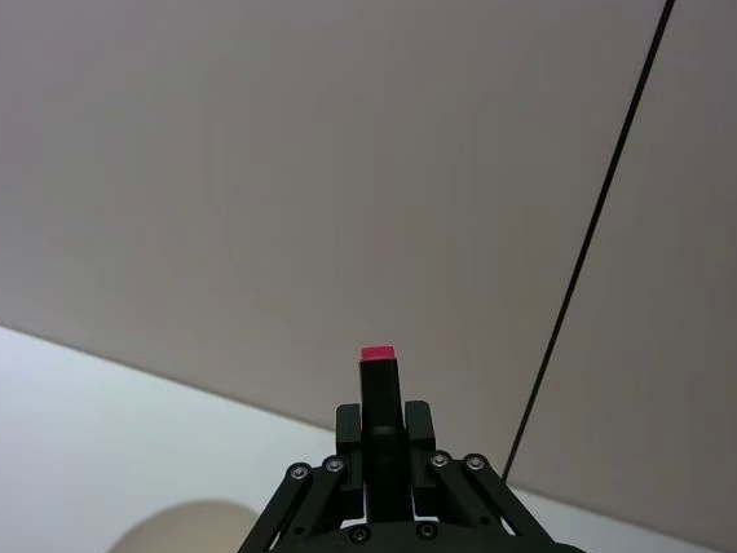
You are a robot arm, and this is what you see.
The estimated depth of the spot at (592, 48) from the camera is 27.4 centimeters.
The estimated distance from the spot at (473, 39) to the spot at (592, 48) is 6.5 centimeters.
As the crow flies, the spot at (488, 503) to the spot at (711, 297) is 25.4 centimeters.
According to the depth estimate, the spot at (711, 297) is 31.4 centimeters from the camera.
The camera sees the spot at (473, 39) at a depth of 29.0 centimeters.
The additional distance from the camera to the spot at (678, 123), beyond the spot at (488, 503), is 13.6 centimeters.
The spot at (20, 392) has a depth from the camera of 44.7 centimeters.
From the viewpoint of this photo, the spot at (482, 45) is 29.0 centimeters away.
